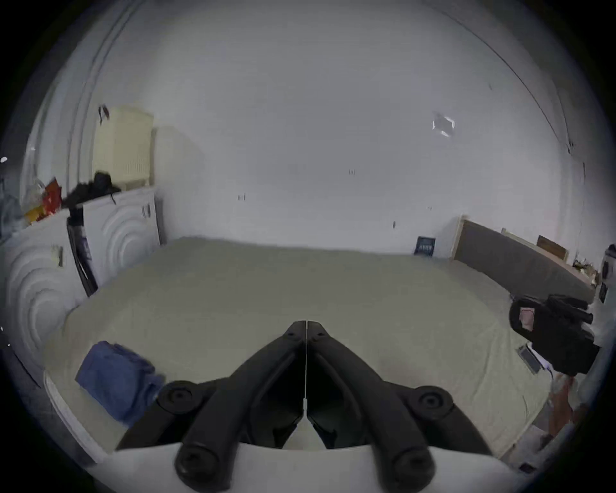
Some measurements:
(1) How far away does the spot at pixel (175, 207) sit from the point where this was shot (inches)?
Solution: The camera is 39.5 in from the spot at pixel (175, 207).
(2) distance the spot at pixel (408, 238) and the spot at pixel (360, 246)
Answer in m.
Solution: 0.355 m
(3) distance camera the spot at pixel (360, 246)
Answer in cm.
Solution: 113.3 cm.
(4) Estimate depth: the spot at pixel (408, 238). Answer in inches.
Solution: I'd say 44.5 in.
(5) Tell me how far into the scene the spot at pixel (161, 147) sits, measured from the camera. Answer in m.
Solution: It's 0.851 m away.
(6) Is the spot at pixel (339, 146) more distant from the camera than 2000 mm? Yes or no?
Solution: No
